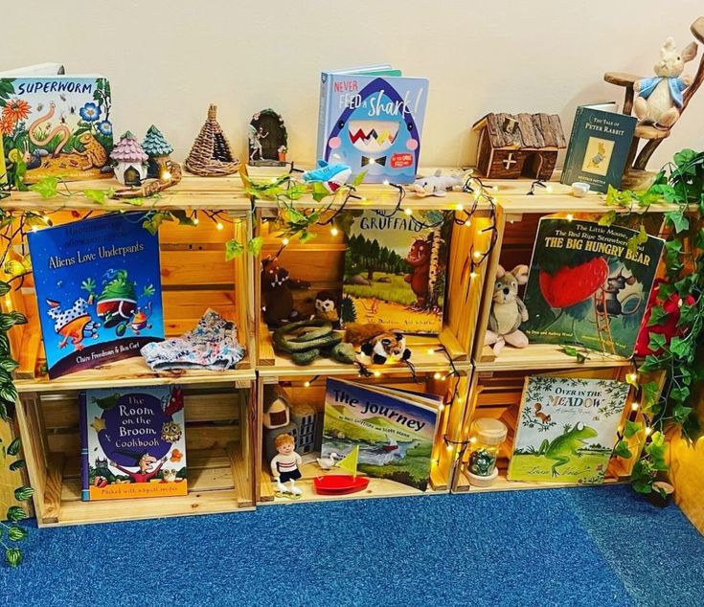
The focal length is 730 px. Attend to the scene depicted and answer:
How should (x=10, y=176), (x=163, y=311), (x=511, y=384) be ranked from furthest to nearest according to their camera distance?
(x=511, y=384) → (x=163, y=311) → (x=10, y=176)

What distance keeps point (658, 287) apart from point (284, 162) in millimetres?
1082

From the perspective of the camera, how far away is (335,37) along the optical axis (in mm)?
1899

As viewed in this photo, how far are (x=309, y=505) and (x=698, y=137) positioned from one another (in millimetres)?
1592

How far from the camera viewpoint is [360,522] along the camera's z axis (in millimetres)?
2059

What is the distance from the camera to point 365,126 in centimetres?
182

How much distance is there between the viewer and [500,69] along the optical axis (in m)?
2.02

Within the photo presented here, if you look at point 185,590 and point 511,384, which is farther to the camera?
point 511,384

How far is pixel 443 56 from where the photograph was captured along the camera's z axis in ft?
6.48

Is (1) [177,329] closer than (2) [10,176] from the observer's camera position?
No

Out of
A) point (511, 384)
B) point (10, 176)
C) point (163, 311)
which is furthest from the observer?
point (511, 384)

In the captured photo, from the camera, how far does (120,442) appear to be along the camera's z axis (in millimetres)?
2033

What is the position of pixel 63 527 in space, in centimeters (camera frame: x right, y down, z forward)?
(-78, 61, 198)

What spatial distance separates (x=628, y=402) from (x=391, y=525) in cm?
83

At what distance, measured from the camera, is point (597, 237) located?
78.0 inches

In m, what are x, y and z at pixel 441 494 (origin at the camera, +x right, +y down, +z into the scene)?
(0.27, 0.57, 2.19)

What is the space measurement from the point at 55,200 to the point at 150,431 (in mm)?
713

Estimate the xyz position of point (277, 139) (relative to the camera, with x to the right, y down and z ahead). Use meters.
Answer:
(-0.20, -0.43, 1.92)

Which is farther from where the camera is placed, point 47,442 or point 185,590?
point 47,442

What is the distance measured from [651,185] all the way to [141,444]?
1.56 m

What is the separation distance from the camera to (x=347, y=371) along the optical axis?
1971 mm

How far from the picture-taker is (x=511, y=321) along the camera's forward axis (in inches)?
80.7

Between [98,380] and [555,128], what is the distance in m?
1.37
